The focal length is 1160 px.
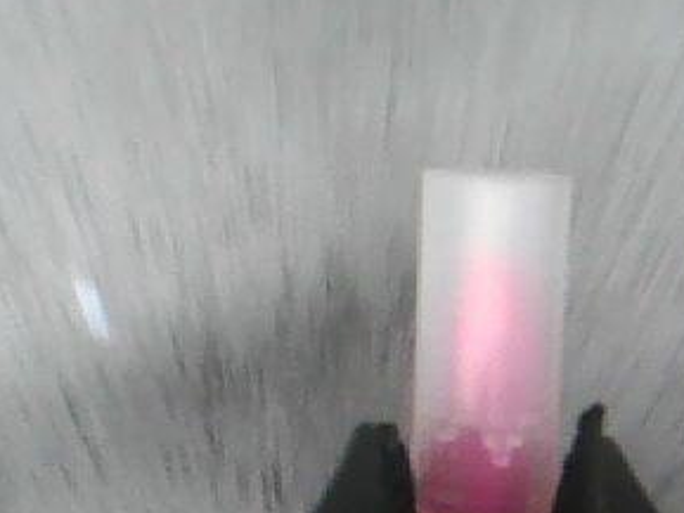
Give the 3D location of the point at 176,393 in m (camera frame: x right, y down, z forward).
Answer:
(-0.026, 0.022, 0.195)

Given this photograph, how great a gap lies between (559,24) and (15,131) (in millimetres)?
93

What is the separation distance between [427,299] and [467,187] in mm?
12

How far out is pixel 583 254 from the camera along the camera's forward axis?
194 millimetres

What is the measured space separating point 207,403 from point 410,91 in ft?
0.203

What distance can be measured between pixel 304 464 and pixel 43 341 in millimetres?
46

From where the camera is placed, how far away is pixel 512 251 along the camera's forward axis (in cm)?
10.3

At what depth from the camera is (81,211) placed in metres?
0.200

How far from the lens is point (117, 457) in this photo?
0.640 feet

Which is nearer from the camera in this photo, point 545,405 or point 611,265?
point 545,405

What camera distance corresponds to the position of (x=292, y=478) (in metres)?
0.193

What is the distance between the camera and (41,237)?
20.0 cm

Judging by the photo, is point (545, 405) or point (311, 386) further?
point (311, 386)

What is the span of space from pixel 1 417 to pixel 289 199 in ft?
0.186

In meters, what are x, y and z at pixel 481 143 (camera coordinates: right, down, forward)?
(0.024, -0.019, 0.197)

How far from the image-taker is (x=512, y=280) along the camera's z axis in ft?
0.338

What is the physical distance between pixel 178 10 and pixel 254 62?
0.016m

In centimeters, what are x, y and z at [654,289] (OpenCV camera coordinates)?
(5.2, 0.6, 19.2)

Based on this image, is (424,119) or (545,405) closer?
(545,405)

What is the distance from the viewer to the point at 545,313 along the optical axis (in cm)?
10.6

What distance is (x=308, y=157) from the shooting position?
0.652 feet
